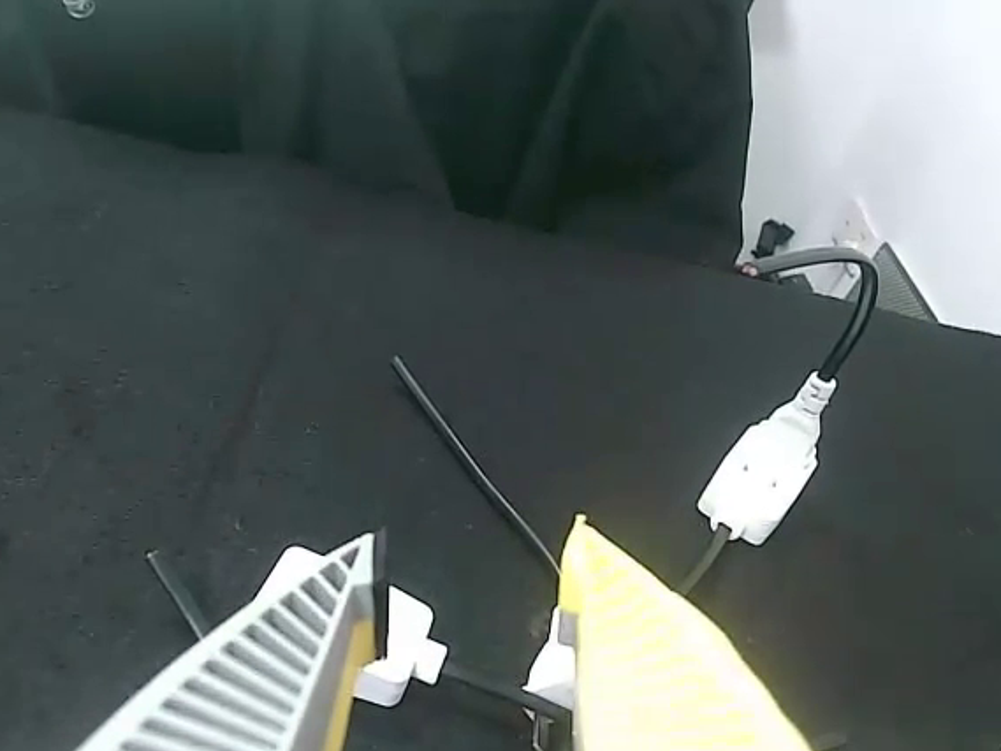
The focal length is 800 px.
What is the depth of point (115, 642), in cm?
23.2
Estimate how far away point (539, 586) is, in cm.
27.3
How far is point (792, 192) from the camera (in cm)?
150.1
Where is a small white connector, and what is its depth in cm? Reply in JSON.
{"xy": [764, 473], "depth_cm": 30.2}
